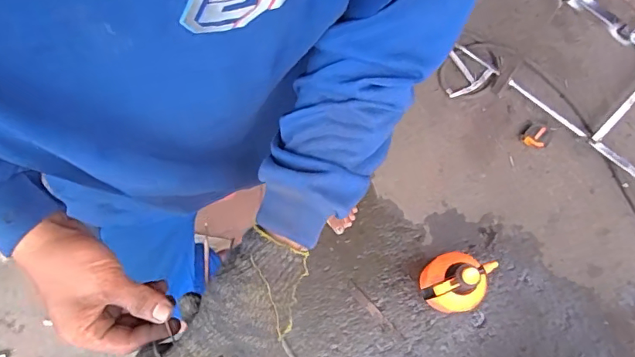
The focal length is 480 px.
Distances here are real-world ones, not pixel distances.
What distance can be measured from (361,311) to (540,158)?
0.641 meters

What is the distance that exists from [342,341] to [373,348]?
3.12 inches

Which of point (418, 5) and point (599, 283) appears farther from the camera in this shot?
point (599, 283)

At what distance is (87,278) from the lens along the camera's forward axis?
0.357 m

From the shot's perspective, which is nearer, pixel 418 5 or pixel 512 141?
pixel 418 5

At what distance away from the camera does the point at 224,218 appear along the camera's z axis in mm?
1288

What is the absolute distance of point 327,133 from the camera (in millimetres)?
383

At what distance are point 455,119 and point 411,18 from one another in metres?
1.082

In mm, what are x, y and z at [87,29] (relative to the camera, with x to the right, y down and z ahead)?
(-108, -70, 224)

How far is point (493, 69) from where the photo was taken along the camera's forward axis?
1350mm

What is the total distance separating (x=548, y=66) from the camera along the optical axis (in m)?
1.369

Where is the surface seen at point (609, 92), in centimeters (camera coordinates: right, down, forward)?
(79.6, -23.5, 129.5)

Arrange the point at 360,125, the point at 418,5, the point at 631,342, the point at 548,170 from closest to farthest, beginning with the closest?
1. the point at 418,5
2. the point at 360,125
3. the point at 631,342
4. the point at 548,170

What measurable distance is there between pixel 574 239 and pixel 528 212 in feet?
0.426

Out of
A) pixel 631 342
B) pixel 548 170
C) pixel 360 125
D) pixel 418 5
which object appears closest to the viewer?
pixel 418 5

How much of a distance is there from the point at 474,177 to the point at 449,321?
1.282 ft

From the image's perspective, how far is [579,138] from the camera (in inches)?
50.51

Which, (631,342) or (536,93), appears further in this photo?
(536,93)

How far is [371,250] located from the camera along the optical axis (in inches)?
50.74

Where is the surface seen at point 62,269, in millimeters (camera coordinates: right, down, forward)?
(-186, 66, 355)

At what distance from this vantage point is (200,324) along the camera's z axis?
352 millimetres

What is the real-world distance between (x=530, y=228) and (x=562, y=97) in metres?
0.383

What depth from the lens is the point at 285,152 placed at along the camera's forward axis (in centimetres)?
39.0
